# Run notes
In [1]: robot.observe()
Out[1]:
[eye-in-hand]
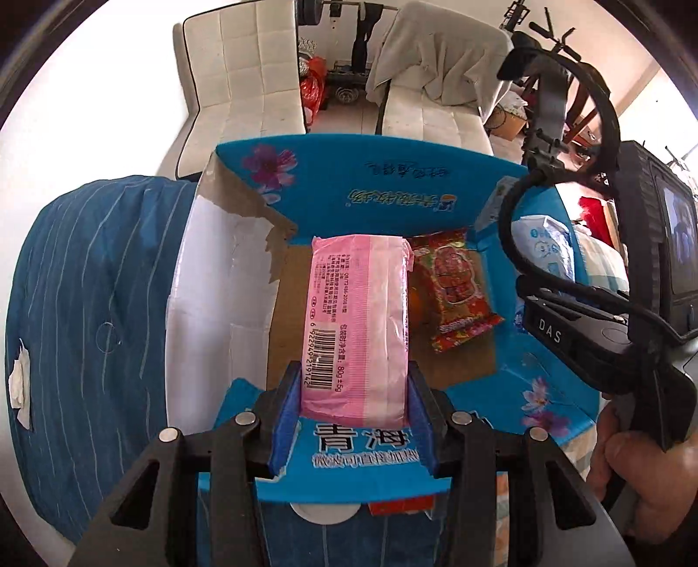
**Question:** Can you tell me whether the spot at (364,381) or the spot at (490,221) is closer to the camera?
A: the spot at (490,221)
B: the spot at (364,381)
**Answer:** B

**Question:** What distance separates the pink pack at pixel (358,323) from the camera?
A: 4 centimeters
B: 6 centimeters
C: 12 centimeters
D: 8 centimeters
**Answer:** C

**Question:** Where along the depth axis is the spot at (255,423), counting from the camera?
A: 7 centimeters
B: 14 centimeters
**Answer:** A

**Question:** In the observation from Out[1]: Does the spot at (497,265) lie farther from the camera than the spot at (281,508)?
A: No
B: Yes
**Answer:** B

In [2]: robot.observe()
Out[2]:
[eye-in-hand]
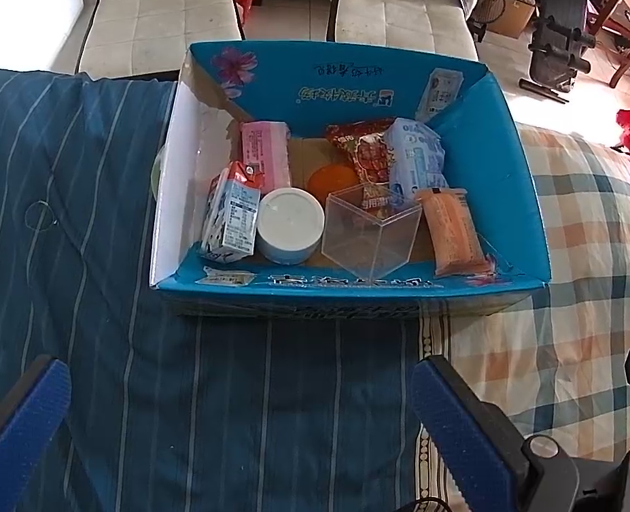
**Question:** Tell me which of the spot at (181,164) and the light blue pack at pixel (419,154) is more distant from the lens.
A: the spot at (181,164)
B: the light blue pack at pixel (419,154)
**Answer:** B

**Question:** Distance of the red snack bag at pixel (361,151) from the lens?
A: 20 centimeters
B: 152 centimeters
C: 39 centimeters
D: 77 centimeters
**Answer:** C

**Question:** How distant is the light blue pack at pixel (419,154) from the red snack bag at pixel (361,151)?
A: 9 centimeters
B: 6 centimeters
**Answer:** B

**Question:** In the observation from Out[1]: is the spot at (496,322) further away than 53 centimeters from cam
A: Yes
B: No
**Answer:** B

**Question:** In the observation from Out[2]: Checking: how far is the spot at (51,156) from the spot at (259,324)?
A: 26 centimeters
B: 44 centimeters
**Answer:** A

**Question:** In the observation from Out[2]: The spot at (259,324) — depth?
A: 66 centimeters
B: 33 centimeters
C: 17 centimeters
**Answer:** B

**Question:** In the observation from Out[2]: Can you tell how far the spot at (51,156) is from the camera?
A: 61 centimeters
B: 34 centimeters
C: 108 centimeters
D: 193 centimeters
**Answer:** B

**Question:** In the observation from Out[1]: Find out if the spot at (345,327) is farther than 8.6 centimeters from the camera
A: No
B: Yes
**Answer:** B

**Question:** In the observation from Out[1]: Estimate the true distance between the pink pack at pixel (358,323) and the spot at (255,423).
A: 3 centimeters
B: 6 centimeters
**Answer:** B

